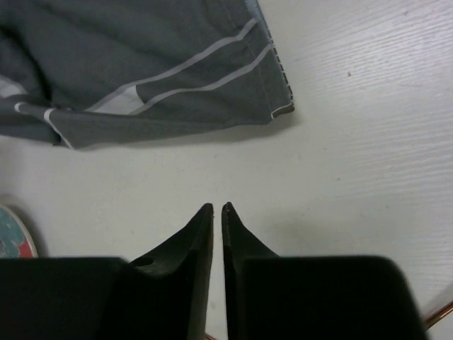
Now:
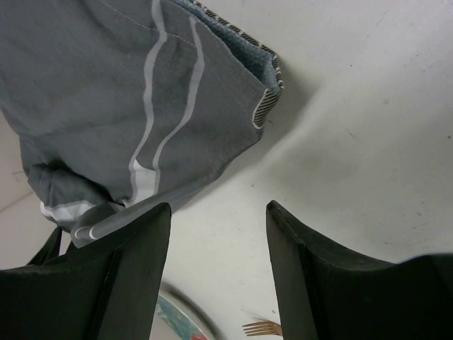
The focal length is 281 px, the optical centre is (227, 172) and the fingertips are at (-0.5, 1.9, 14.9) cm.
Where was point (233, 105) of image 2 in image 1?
[259, 99]
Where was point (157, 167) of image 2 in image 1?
[153, 102]
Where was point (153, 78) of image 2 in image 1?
[214, 52]
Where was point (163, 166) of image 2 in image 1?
[163, 104]
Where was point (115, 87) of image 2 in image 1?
[175, 33]
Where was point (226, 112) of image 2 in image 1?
[249, 101]
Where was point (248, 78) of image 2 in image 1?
[286, 92]
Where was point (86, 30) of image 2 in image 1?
out of view
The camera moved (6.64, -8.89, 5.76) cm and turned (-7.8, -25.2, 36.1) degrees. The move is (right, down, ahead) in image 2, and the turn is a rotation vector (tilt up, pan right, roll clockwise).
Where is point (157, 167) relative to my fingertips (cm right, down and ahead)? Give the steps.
In image 1: (153, 102)
Lens distortion: small
Corrected for the turn = (153, 102) rotated by (7.8, 25.2, -36.1) degrees = (232, 86)
Disparity in y = 86 - 167 = -81 px
Pixels from centre = 86 - 172 = -86 px
Depth = (focal length · move down - pixels from centre · move ahead) / disparity = (281 · (-8.89) - (-86) · 5.76) / (-81) = (-2498.09 - (-495.36)) / (-81) = -2002.73 / (-81) = 24.7 cm
Right of the camera = (x - centre x) · depth / focal length = (157 - 227) · 24.7 / 281 = -6.2 cm
Down from the camera = (y - centre y) · depth / focal length = (167 - 172) · 24.7 / 281 = -0.4 cm
Offset = (right, down, depth) - fingertips = (-6.2, -0.4, 24.7) - (-0.5, 1.9, 14.9) = (-5.7, -2.3, 9.8) cm
Would closing now pinch that exact spot? no
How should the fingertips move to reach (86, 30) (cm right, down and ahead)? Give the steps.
In image 1: out of view, so can't triangulate
Depth ≈ 21.5 cm
Right of the camera ≈ -11.0 cm
Down from the camera ≈ -11.0 cm
Offset = (right, down, depth) - fingertips = (-11.0, -11.0, 21.5) - (-0.5, 1.9, 14.9) = (-10.5, -12.9, 6.6) cm
Would closing now pinch that exact spot? no
